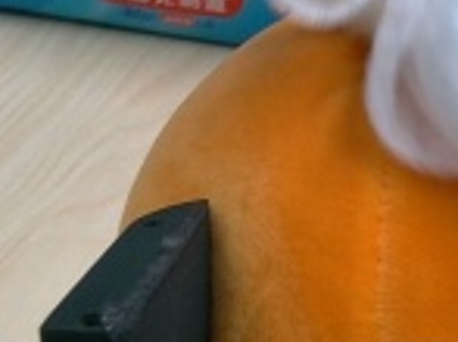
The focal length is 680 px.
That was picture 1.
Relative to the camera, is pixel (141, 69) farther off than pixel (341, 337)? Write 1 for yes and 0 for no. 1
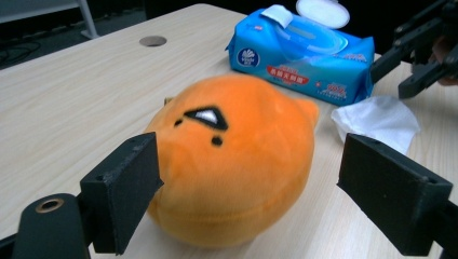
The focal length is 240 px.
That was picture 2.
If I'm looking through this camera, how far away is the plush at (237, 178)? roughly 12.3 centimeters
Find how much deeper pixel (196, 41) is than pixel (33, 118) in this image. roughly 17.2 centimeters
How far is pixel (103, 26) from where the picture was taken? roughly 208.0 centimeters
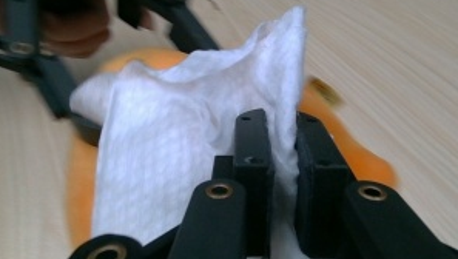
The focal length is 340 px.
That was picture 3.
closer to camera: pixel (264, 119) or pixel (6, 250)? pixel (264, 119)
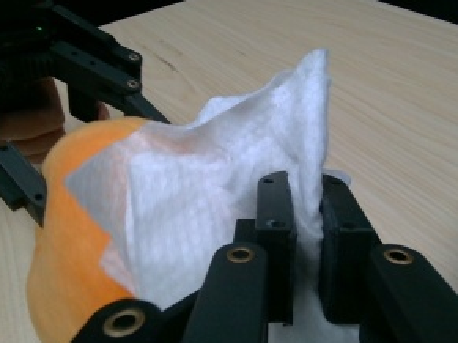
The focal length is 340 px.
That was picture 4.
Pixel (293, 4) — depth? roughly 53.2 centimeters
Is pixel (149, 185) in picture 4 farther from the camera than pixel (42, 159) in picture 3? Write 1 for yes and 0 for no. 0
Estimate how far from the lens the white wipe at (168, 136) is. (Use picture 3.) roughly 11.1 centimeters
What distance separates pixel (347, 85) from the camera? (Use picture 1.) roughly 8.6 centimeters
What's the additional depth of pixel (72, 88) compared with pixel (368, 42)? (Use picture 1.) roughly 17.9 centimeters
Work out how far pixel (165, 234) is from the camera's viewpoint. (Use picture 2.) roughly 18.8 centimeters
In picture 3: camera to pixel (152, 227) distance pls roughly 9.6 centimeters
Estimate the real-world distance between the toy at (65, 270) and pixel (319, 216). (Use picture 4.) roughly 7.8 centimeters
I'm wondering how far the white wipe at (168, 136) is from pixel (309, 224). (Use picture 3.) roughly 5.5 centimeters
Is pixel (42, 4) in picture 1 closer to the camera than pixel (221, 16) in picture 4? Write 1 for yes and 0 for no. 1
